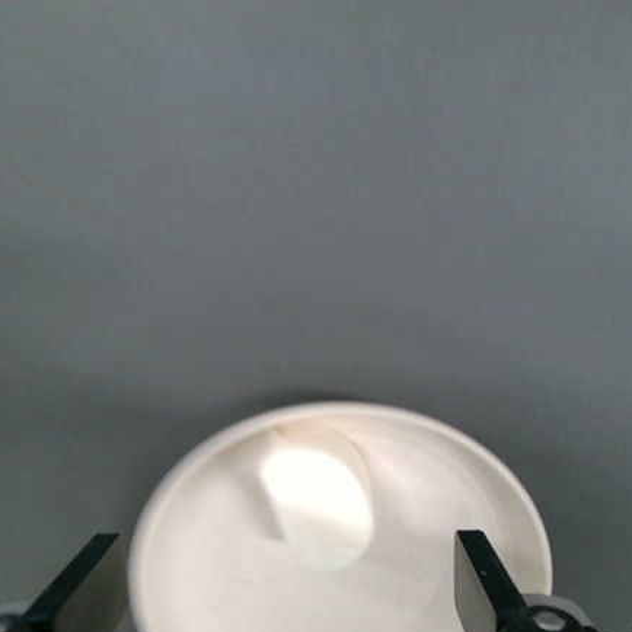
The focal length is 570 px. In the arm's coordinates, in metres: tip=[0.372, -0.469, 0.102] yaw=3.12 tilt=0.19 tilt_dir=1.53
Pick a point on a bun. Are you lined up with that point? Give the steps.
Bun: pixel (321, 503)
Going straight down, the gripper lands at: (306, 425)
Gap right in the image ~ 0.006 m
Gap up in the image ~ -0.044 m
Image right, in the arm's axes = (cos(yaw), sin(yaw)) = (cos(3.12), sin(3.12)) = (-1.000, 0.022)
Image up, in the arm's axes = (-sin(yaw), cos(yaw)) = (-0.022, -1.000)
Move = gap right * image right + gap up * image up = 0.006 * (-1.000, 0.022) + (-0.044) * (-0.022, -1.000) = (-0.005, 0.044) m
Goal = tip + move = (0.372, -0.469) + (-0.005, 0.044) = (0.367, -0.425) m
Length of the move = sqrt((-0.005)**2 + 0.044**2) = 0.044 m
Lined up (within 0.02 m)? 0.044 >= 0.02, so no
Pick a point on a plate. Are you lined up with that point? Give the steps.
Plate: pixel (185, 583)
Going straight down, the gripper lands at: (306, 425)
Gap right in the image ~ -0.063 m
Gap up in the image ~ -0.082 m
Image right, in the arm's axes = (cos(yaw), sin(yaw)) = (cos(3.12), sin(3.12)) = (-1.000, 0.022)
Image up, in the arm's axes = (-sin(yaw), cos(yaw)) = (-0.022, -1.000)
Move = gap right * image right + gap up * image up = -0.063 * (-1.000, 0.022) + (-0.082) * (-0.022, -1.000) = (0.065, 0.081) m
Goal = tip + move = (0.372, -0.469) + (0.065, 0.081) = (0.437, -0.388) m
Length of the move = sqrt(0.065**2 + 0.081**2) = 0.104 m
Lined up (within 0.02 m)? 0.104 >= 0.02, so no
